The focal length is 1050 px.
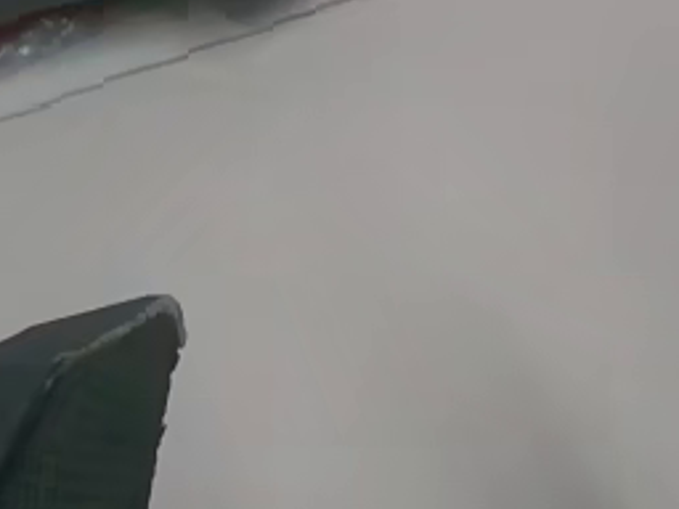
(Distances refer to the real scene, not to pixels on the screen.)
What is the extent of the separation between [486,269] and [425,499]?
1.97 inches

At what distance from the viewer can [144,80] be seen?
26.1 cm

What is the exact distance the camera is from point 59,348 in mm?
80

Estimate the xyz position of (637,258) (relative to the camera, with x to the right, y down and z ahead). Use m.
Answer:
(0.057, 0.001, 0.193)

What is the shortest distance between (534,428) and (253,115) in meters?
0.108

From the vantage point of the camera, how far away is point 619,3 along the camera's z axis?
25.1 centimetres

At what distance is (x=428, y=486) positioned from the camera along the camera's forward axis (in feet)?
0.551

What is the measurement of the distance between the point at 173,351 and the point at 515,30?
0.174m

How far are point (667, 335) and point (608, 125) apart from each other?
0.058m

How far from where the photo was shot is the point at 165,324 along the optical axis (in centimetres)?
9.8

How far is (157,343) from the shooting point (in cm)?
9.6

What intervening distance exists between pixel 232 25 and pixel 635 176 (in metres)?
0.116

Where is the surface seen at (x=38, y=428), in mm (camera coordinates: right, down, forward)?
(-20, 12, 71)

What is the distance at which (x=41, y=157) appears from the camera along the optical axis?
246mm

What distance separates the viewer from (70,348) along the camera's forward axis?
0.263ft

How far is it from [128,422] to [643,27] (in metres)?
0.191

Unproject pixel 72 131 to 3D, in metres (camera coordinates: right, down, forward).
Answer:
(-0.062, -0.029, 0.251)

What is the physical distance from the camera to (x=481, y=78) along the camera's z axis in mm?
240
